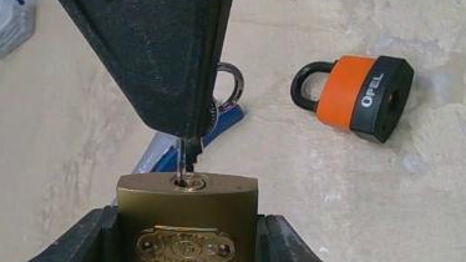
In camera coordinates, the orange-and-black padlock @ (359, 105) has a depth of 0.29 m.
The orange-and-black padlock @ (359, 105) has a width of 0.04 m.
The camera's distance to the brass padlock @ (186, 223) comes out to 0.13 m.
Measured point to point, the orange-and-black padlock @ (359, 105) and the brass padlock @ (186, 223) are 0.18 m apart.
